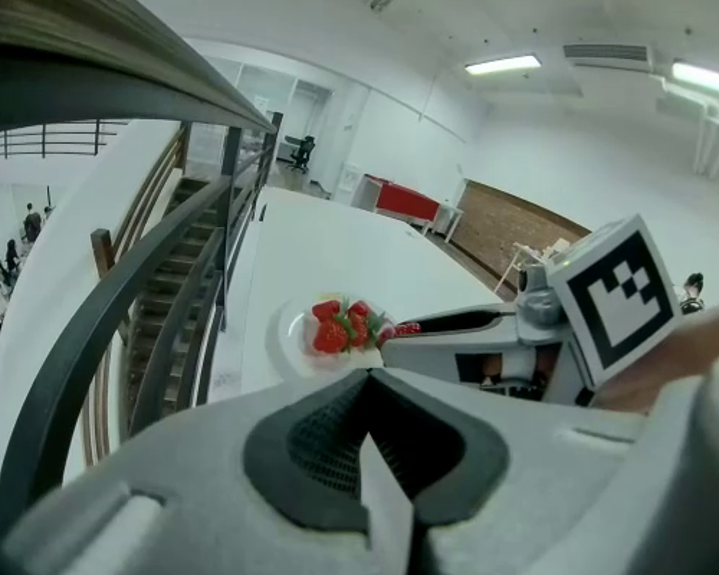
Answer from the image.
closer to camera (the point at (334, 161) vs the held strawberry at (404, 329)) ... held strawberry at (404, 329)
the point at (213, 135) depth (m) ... 3.61
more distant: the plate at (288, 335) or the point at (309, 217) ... point at (309, 217)
